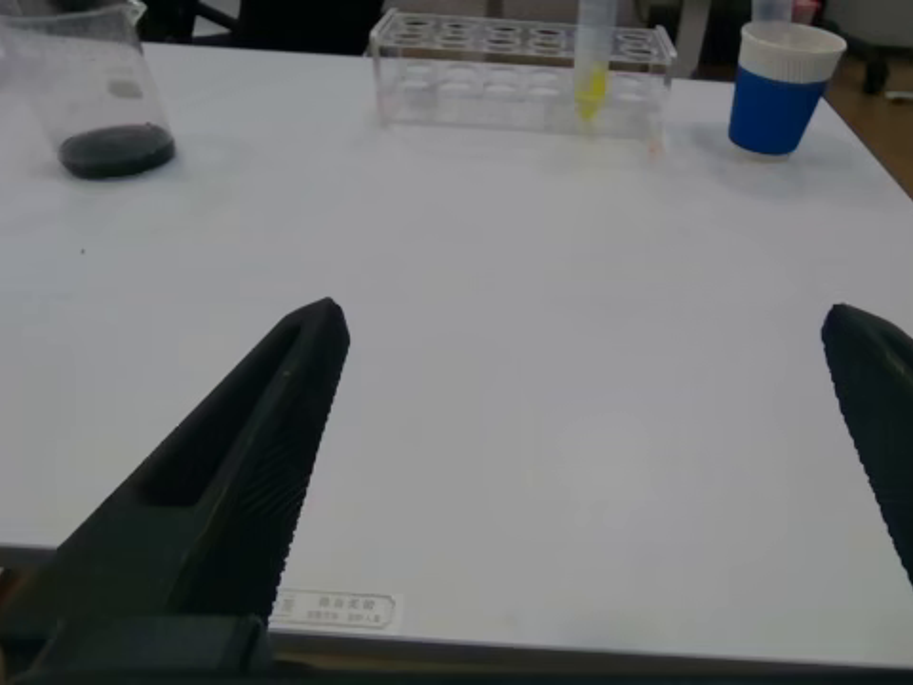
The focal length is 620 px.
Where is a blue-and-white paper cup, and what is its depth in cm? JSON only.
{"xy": [792, 54], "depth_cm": 44.3}
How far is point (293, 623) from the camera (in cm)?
21.5
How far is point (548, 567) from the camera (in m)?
0.238
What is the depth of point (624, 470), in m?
0.274
